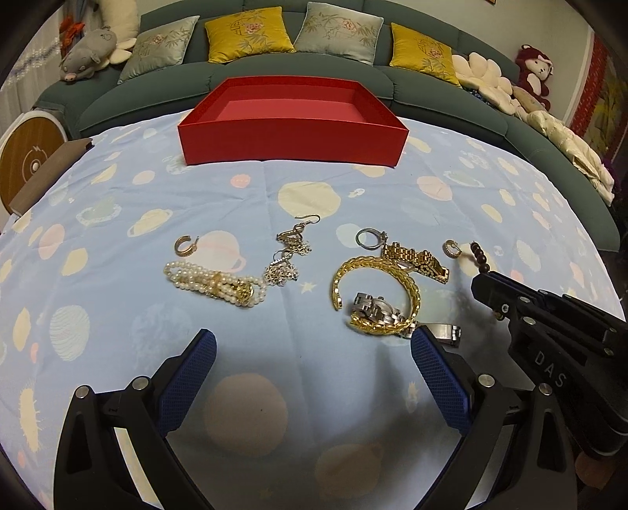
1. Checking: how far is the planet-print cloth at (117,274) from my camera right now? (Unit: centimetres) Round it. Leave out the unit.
14
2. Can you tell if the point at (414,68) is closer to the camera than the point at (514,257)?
no
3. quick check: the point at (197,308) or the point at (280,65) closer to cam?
point at (197,308)
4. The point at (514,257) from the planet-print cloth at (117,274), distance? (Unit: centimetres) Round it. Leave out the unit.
38
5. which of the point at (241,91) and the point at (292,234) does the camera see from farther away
point at (241,91)
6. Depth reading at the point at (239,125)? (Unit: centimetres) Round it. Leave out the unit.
20
